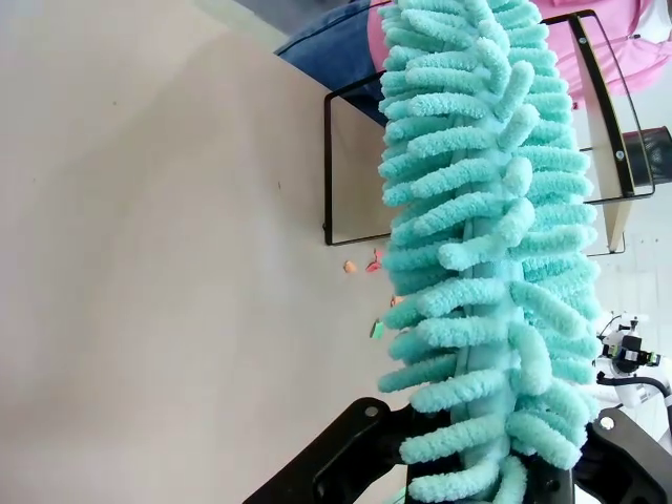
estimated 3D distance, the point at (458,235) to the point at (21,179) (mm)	274
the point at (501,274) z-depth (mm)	92
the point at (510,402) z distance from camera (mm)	85
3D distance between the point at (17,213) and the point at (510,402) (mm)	290
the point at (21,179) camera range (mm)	188
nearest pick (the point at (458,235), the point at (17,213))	point at (458,235)
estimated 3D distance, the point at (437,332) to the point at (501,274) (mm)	23
